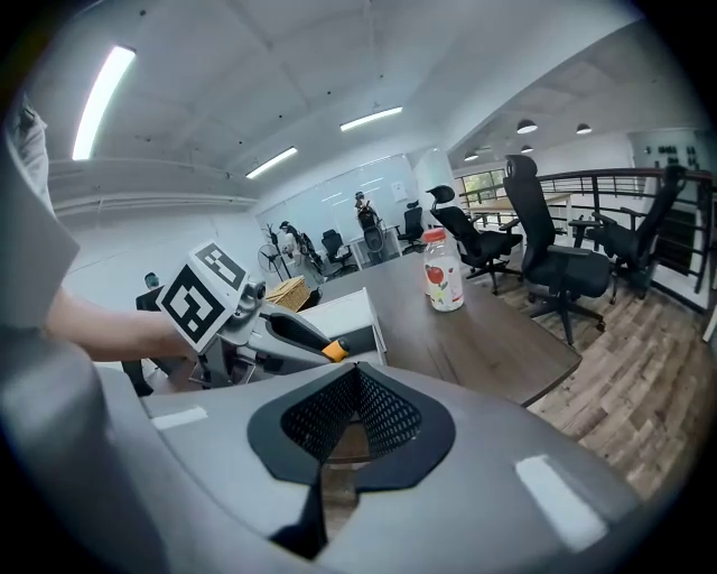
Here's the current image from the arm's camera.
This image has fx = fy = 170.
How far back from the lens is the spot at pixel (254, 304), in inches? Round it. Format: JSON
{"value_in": 7}

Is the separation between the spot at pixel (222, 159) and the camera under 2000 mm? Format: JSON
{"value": false}

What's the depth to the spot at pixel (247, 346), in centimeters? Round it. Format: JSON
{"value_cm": 14}

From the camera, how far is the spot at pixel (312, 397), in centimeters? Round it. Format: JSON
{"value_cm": 7}

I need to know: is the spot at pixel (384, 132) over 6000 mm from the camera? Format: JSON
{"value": false}

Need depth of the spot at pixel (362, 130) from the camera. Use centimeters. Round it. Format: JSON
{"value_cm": 326}

